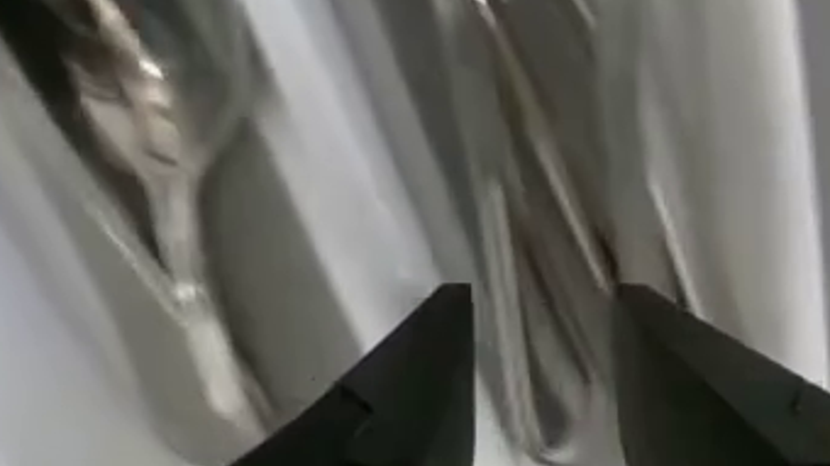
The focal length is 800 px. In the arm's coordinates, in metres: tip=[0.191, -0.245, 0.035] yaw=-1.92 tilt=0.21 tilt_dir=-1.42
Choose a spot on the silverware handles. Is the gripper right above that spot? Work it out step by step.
Silverware handles: pixel (521, 196)
Spot straight below the gripper: (505, 268)
Error right in the picture ≈ 0.002 m
Error up in the picture ≈ 0.012 m
Picture right, in the arm's axes = (cos(yaw), sin(yaw)) = (cos(-1.92), sin(-1.92)) = (-0.342, -0.940)
Picture up, in the arm's axes = (-sin(yaw), cos(yaw)) = (0.940, -0.342)
Move = error right · picture right + error up · picture up = 0.002 · (-0.342, -0.940) + 0.012 · (0.940, -0.342) = (0.011, -0.006) m
Goal = tip + move = (0.191, -0.245) + (0.011, -0.006) = (0.202, -0.251) m
Length of the move = √(0.011² + (-0.006)²) = 0.013 m
Lined up (within 0.02 m)? 0.013 < 0.02, so yes
